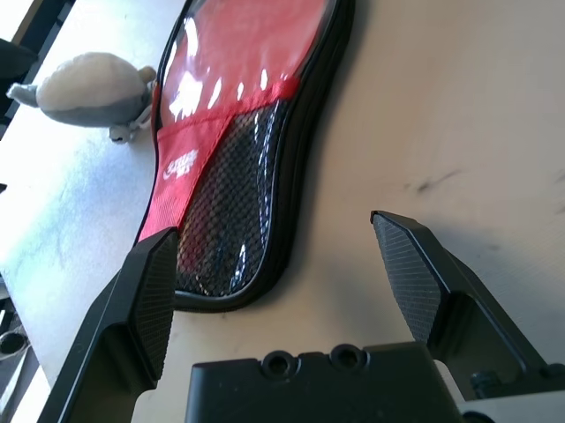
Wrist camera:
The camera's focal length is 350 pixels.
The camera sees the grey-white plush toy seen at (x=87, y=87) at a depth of 27 centimetres.
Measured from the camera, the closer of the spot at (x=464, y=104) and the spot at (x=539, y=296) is the spot at (x=539, y=296).
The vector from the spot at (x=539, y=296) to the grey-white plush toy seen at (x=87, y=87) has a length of 31 centimetres.
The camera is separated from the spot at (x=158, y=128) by 25 centimetres.
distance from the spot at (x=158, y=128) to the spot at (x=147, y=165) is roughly 4 centimetres
